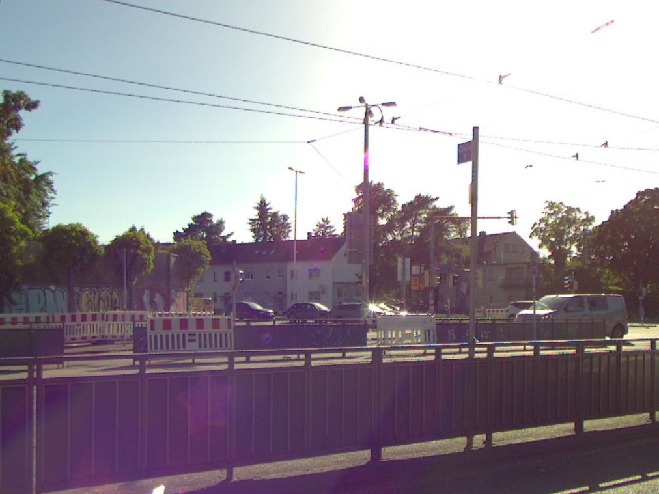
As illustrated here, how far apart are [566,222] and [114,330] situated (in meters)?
66.0

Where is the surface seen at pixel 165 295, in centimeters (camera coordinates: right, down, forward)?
(-739, 208, 2821)

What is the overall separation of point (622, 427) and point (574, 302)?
19.8 m

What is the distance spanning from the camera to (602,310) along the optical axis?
26.7 metres

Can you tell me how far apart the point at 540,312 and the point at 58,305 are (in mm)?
18579

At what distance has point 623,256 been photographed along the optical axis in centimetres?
7037

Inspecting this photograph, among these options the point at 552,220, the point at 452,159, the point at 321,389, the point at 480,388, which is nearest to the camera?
the point at 321,389

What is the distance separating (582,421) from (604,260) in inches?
2760

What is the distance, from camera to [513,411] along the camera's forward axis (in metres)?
6.45

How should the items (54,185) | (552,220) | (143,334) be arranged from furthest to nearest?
(552,220), (54,185), (143,334)

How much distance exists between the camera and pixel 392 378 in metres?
5.74

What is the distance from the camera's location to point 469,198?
21.4 feet

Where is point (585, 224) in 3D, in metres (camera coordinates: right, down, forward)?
(30.49, -2.38, 79.37)

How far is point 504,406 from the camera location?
6.50 metres

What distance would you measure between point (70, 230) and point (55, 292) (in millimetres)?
2261

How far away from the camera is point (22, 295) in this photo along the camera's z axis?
2184 cm

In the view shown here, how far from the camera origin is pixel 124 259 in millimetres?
25235

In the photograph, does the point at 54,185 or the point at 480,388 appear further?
the point at 54,185

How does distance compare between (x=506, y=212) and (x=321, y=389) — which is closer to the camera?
(x=321, y=389)

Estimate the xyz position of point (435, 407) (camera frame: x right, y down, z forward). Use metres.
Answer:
(0.99, 1.45, 6.01)

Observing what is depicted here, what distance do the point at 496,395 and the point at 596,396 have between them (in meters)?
1.65

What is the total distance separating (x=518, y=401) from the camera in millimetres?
6654

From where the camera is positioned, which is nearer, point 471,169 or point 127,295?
point 471,169
